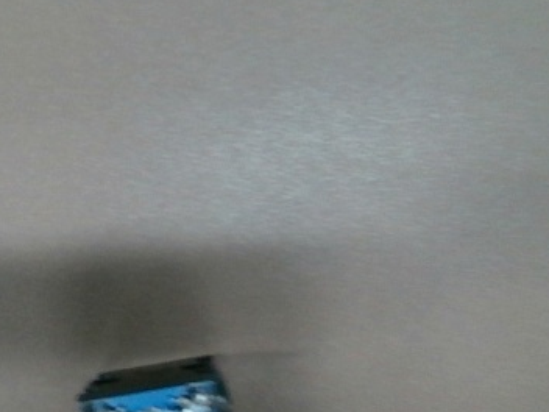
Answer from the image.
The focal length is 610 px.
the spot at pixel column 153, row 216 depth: 6.4 inches
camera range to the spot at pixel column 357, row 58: 6.8 inches
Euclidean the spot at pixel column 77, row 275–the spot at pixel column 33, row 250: 0.5 inches
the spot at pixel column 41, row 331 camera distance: 6.2 inches
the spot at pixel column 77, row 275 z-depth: 6.3 inches
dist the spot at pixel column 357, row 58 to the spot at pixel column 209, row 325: 3.3 inches
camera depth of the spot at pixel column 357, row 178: 6.7 inches
